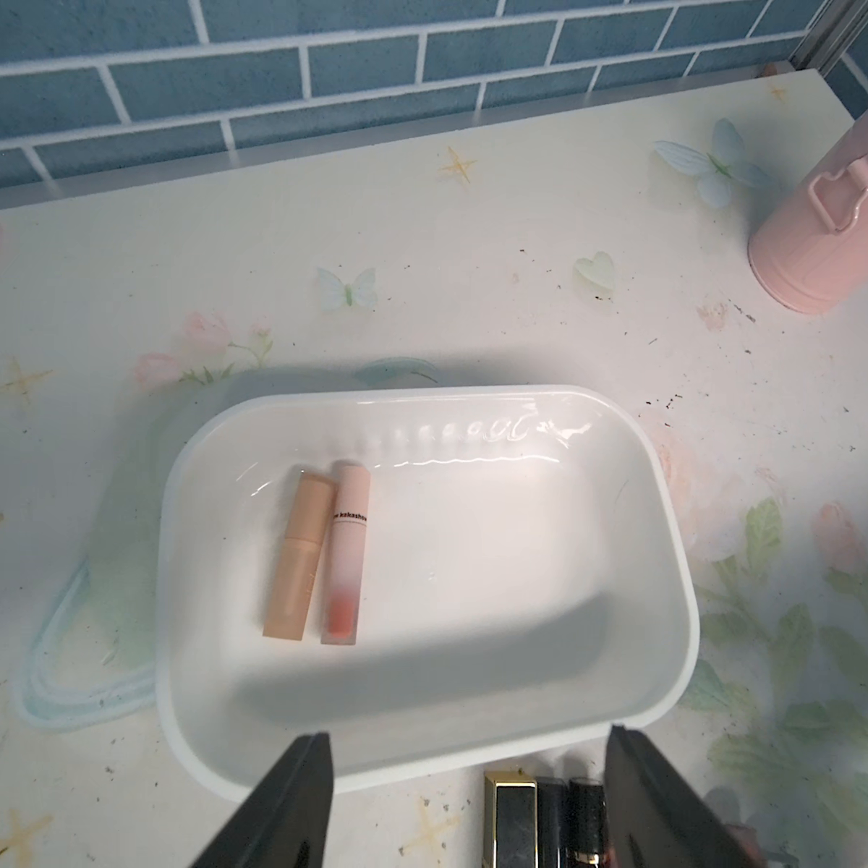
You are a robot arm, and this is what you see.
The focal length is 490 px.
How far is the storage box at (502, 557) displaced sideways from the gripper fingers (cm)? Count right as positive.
2.1
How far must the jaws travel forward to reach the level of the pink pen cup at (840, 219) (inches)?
12.7
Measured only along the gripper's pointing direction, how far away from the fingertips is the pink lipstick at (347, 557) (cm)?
15.3
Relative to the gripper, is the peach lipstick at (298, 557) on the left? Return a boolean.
True
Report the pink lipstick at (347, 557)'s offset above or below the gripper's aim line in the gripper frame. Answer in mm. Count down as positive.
74
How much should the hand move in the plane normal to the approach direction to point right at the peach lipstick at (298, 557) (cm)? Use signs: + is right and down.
[-9.0, 7.0]
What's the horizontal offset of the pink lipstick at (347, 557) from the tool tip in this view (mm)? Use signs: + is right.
-65
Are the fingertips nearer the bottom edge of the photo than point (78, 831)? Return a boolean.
False
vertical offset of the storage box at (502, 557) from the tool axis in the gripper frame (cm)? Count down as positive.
9.3
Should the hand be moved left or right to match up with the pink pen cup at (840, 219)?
right
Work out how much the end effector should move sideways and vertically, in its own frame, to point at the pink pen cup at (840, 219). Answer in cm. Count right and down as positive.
[26.7, -7.8]
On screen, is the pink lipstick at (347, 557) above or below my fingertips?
Above
